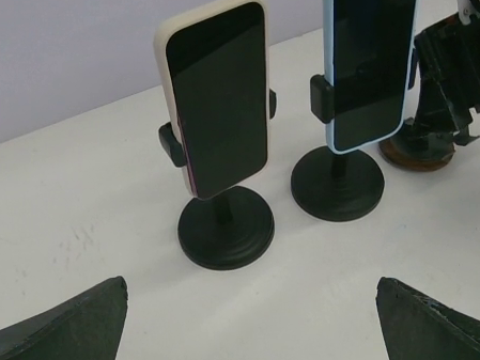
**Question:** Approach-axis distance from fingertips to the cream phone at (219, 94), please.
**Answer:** Roughly 16.9 cm.

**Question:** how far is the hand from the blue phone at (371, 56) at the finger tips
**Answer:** Roughly 25.5 cm.

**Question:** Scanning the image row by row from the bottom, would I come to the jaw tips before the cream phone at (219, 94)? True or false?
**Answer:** True.

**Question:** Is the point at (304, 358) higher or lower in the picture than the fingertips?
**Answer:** Lower.

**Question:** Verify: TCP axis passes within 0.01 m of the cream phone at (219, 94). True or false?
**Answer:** False.

